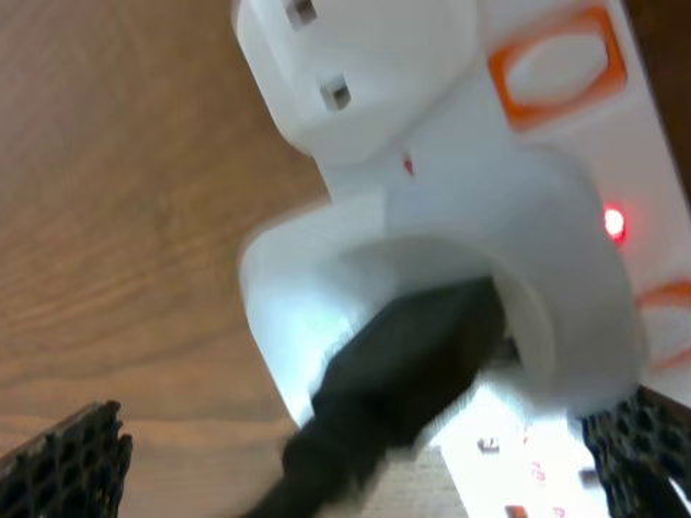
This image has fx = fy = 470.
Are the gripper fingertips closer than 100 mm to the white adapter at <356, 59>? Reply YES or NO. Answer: YES
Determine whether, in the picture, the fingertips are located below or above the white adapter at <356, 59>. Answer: below
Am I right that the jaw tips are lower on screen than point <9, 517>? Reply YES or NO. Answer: NO
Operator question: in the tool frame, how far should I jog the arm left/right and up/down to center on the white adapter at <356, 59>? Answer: right: 4 mm, up: 68 mm
